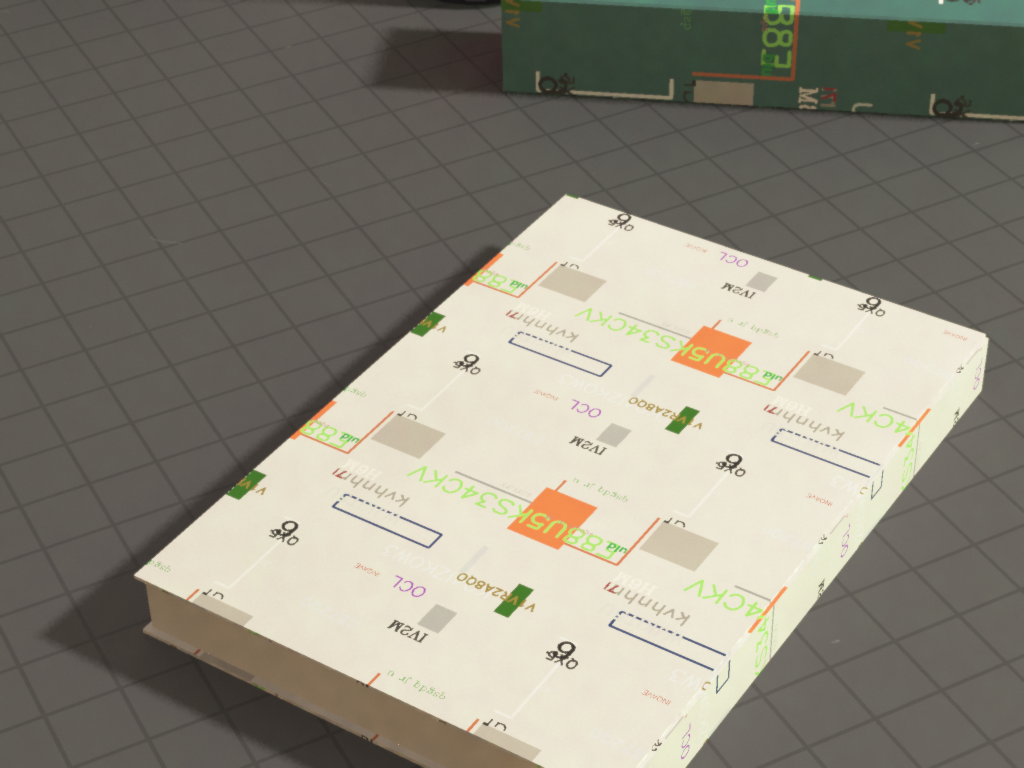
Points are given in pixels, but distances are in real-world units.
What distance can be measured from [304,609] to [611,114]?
0.889 ft

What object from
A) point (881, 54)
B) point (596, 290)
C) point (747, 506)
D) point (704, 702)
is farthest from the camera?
point (881, 54)

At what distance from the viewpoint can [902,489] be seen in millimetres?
608

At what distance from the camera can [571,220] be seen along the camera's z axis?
678 mm

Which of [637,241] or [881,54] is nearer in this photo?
[637,241]

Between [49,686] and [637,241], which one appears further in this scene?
[637,241]

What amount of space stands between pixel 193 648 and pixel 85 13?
33.6 cm

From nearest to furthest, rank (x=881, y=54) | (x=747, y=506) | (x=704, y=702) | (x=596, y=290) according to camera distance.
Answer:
(x=704, y=702) → (x=747, y=506) → (x=596, y=290) → (x=881, y=54)

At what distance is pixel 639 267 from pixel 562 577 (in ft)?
0.436

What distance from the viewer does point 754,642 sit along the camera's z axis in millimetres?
545

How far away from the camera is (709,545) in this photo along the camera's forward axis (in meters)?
0.564

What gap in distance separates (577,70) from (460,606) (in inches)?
10.67

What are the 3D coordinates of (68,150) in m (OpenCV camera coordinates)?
(-0.145, -0.077, 0.751)

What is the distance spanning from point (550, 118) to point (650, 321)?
0.145 meters

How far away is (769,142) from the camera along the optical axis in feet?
2.451

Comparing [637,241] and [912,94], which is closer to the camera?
[637,241]

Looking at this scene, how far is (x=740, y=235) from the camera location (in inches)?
27.74

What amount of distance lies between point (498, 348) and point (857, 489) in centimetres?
11.0

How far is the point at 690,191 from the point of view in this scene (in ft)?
2.378

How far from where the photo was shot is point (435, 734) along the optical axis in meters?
0.527

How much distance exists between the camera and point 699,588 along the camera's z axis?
55.1 centimetres

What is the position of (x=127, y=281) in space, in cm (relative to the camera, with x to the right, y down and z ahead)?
(-11.6, -3.1, 69.1)

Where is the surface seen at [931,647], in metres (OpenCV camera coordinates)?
(0.103, 0.065, 0.561)
